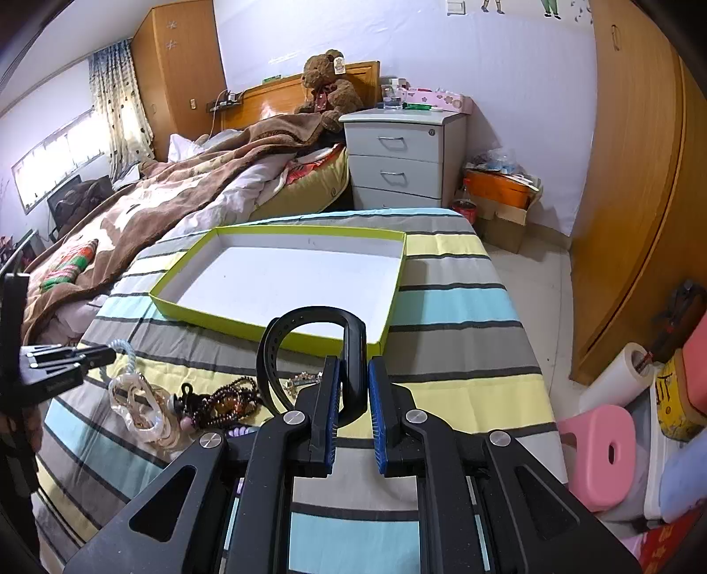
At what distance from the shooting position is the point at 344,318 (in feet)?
0.448

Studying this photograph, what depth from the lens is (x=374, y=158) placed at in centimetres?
94.0

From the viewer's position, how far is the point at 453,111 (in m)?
0.883

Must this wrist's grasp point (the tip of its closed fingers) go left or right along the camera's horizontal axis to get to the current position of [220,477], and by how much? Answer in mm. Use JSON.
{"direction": "left", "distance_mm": 35}

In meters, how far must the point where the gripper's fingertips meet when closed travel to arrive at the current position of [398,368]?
0.088

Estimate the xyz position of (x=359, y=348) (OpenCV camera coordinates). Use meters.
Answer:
(0.003, 0.024, 0.122)

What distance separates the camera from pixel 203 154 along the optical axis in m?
1.171

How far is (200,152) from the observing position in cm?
134.2

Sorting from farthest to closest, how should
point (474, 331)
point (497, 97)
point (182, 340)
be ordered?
point (497, 97) > point (182, 340) > point (474, 331)

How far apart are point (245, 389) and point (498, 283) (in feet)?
0.871

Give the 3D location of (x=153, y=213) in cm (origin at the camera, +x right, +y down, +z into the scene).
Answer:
(-63.7, -26.8, 67.2)

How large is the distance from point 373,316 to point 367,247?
0.098m

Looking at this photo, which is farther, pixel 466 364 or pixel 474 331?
pixel 474 331

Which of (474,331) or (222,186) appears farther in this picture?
(222,186)

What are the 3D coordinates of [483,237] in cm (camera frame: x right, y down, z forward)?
(59.8, -26.8, 111.9)

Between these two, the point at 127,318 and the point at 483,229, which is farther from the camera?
the point at 483,229

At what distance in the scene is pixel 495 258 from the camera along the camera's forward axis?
1.071 metres

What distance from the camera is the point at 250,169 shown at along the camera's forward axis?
2.569 ft

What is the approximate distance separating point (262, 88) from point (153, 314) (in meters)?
1.860

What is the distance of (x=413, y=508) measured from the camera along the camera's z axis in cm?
12.9

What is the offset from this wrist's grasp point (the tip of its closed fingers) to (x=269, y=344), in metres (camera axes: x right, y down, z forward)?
(-0.042, -0.012, 0.002)

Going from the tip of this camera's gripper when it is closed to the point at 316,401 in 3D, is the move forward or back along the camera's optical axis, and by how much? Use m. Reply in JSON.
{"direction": "back", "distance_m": 0.043}

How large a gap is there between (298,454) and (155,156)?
9.758 ft

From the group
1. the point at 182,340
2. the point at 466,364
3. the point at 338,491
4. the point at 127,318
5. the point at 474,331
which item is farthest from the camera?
the point at 127,318

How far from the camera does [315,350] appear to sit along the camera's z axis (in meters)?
0.215

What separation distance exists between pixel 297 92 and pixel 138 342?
5.532 feet

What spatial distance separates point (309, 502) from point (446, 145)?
1.014 metres
